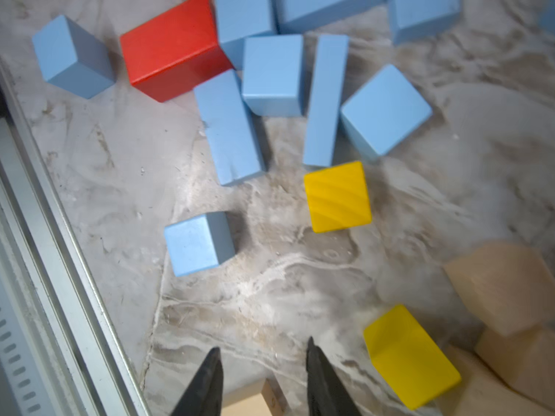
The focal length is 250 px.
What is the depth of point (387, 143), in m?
0.12
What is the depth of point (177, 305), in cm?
18.3
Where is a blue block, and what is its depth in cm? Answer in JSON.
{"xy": [73, 56], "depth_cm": 15.6}
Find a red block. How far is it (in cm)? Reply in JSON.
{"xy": [173, 56], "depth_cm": 14.1}
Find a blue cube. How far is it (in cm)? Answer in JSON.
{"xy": [198, 240], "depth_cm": 14.4}
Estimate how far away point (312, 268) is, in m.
0.16
